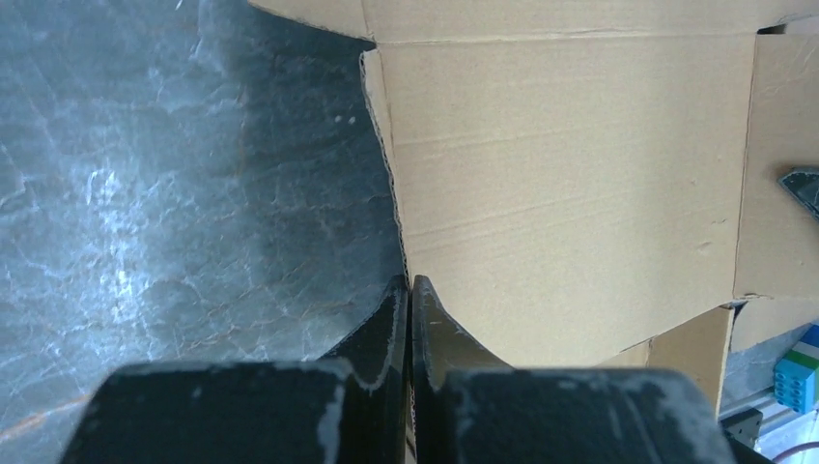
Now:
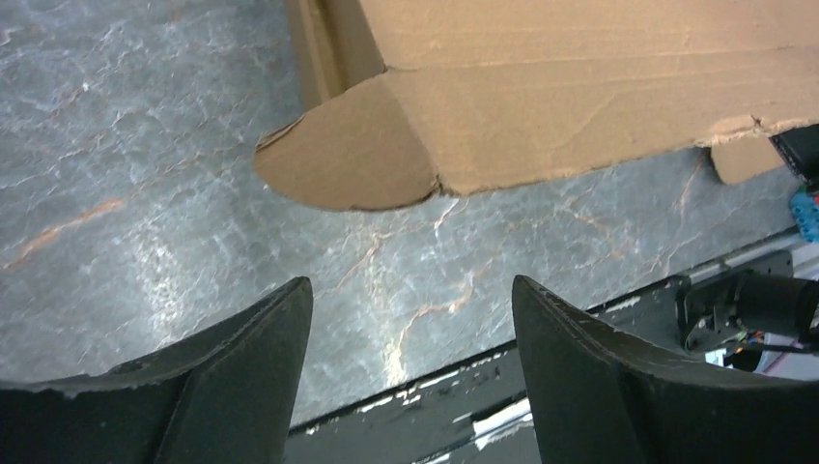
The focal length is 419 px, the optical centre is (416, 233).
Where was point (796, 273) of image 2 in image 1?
[760, 429]
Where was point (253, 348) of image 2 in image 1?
on the gripper
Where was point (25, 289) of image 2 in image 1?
out of view
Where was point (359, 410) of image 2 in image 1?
out of view
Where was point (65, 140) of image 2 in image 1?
[75, 312]
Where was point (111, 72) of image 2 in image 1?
[148, 233]
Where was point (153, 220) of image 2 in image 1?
hidden
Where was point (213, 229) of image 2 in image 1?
hidden
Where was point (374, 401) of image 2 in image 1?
out of view
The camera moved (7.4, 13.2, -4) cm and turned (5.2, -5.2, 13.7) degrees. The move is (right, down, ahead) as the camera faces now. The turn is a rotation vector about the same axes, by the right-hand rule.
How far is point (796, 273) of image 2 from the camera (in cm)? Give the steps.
Match in image 1: (760, 429)
Lens distortion: small
Without the rotation = (760, 429) rotated by (-5.2, 5.2, -13.7) degrees = (894, 392)
Disparity in y = 392 - 273 = 119 px
Pixels from centre = 392 - 233 = 159 px
Depth = (focal length * move down - pixels from centre * move ahead) / disparity = (419 * 13.2 - 159 * (-4)) / 119 = (5530.8 - (-636)) / 119 = 6166.8 / 119 = 51.8 cm
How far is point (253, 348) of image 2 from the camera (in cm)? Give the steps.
Match in image 1: it moves with the camera, so can't triangulate
Depth by eye: about 9.5 cm
